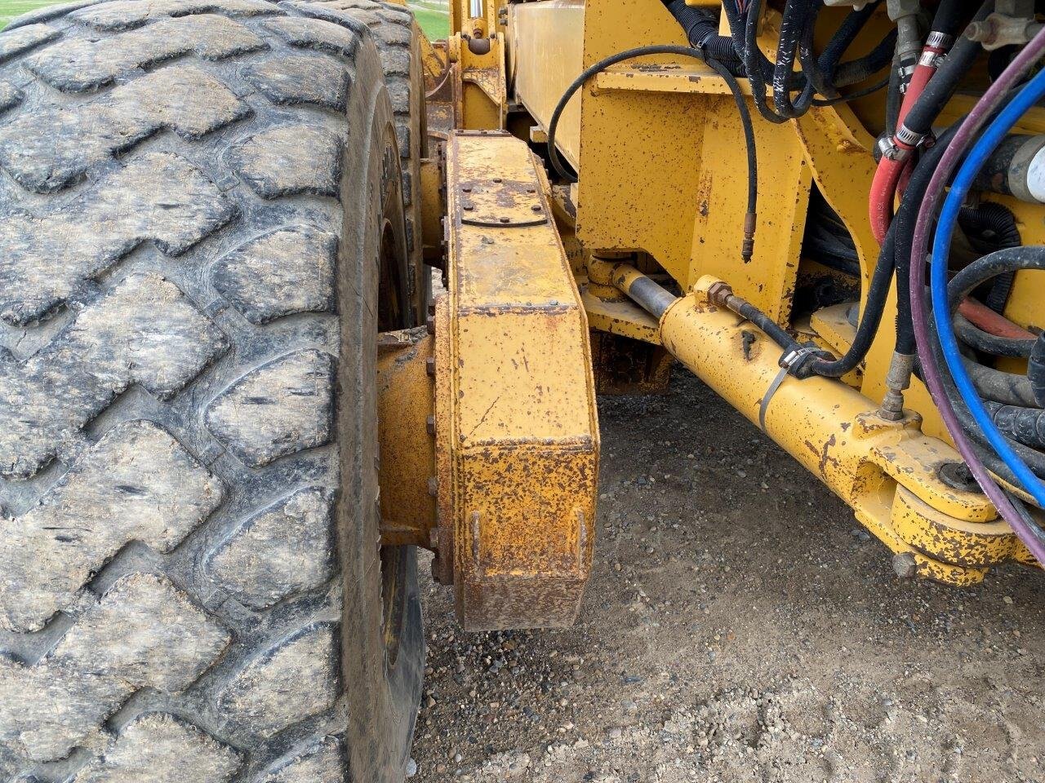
### From the viewpoint of this shot, is the metal hose clamp at pixel (780, 376) under 0.9 meters away? Answer yes or no.
No.

### Where along the depth axis is the hose fitting at pixel (896, 387), counting from the camera?
Roughly 1.45 meters.

### As seen in the photo, which lies farther from the camera: the spot at (682, 210) or the spot at (255, 100)?
The spot at (682, 210).

### From this vantage point, how far off is the red hydraulic hose at pixel (902, 139)?
Roughly 1.27 meters.

### I want to know how far the spot at (708, 244) is from the camera.
Roughly 2.06 meters.

### Is the spot at (411, 420) in excess of 3 meters from the lens? Answer yes or no.
No.

